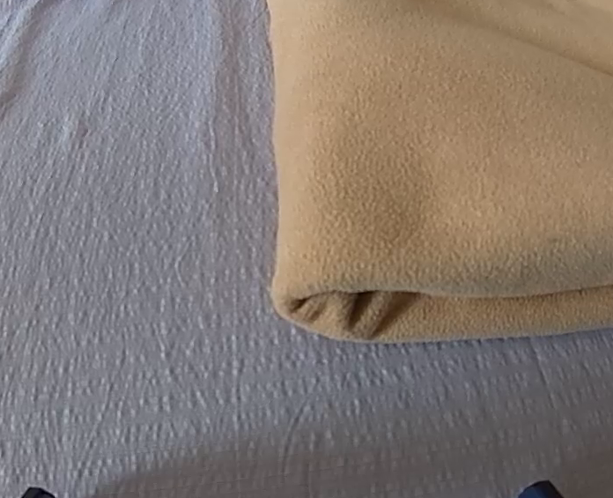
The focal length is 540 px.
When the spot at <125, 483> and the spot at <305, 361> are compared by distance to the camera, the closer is the spot at <125, 483>.
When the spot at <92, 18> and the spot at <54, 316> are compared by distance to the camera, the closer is the spot at <54, 316>.
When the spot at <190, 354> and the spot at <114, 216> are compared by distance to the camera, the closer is the spot at <190, 354>.
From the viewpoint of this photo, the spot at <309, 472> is 13.2 cm away.
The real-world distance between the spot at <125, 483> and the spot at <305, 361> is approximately 6.0 cm.
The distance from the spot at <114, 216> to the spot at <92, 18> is 15.4 cm.
